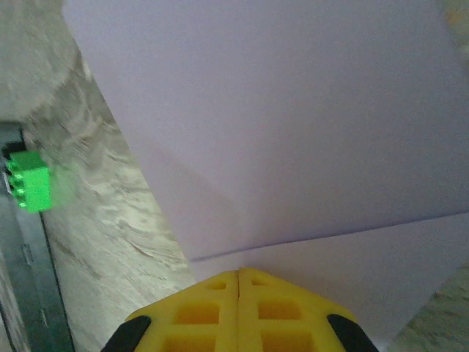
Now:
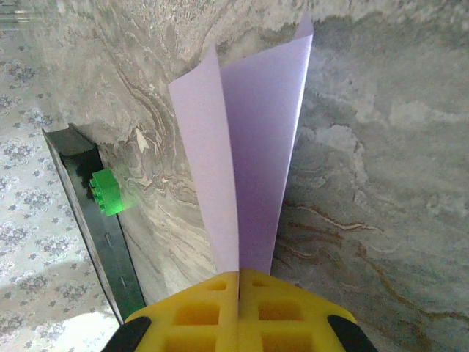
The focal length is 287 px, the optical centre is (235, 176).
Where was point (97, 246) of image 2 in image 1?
[9, 264]
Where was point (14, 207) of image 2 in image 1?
out of view
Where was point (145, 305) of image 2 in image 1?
[74, 351]
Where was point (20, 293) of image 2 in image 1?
out of view
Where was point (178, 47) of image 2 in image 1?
out of view
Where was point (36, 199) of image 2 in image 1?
out of view
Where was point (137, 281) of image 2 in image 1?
[65, 314]
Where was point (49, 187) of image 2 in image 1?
out of view
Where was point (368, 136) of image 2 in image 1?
out of view
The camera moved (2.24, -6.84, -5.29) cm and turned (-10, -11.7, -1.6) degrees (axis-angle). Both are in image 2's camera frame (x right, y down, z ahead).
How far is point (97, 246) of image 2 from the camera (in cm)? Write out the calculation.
In image 1: (9, 264)
Lens distortion: small
With the camera's turn undone = (9, 264) rotated by (10, 11.7, 1.6) degrees = (96, 200)
Shift in y = 200 - 246 = -46 px
Pixels from centre = 200 - 176 = 24 px
Depth = (focal length · move down - pixels from centre · move ahead) / shift = (287 · (-6.84) - 24 · (-5.29)) / (-46) = (-1963.08 - (-126.96)) / (-46) = -1836.12 / (-46) = 39.9 cm
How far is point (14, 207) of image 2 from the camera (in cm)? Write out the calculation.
In image 1: out of view, so can't triangulate
Depth by eye ≈ 61.3 cm
